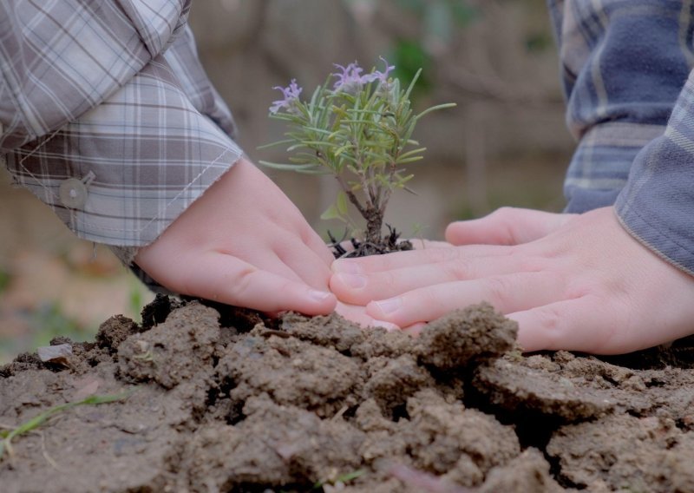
What's the distance to the spot at column 593, row 417 from the camera position? Reply in plain English.
Answer:
391 millimeters, roughly.
Compute the depth of the spot at column 164, row 132 in camera coordinates. Reply in plain English.
Answer:
The spot at column 164, row 132 sits about 455 millimeters away.
is the spot at column 579, row 108 nearer to camera compared to the lavender plant at column 354, row 141
Yes or no?
Answer:
no
What depth would a depth sensor at the camera report for the dirt crumb at column 466, row 338? Reply in plain English.
Answer:
About 382 millimeters.
From where this photo was taken, how far away is the clod of dirt at column 290, row 374? Reply in plain English.
Answer:
It's roughly 387 millimeters from the lens.
How far is the dirt crumb at column 466, row 338 from the spot at column 178, row 212? Reply in plain English.
Answer:
Somewhere around 136 millimeters.
Tell me the distance from the camera to the spot at column 178, row 212. Reply in plain English.
Answer:
That's 451 millimeters.
How much distance lies between the lavender plant at column 354, row 141 and the clod of dirt at column 290, row 374, point to point? Reply in plain English.
Answer:
Approximately 120 millimeters.
